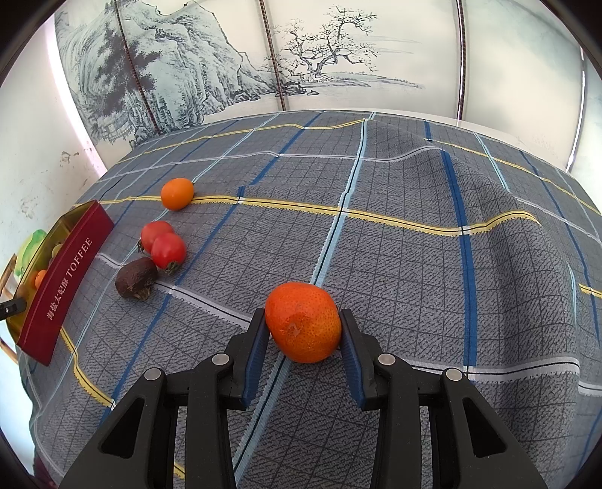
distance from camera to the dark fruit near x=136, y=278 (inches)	5.6
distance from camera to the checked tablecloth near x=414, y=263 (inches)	5.7
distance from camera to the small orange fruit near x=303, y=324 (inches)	3.7
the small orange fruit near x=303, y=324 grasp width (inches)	1.3
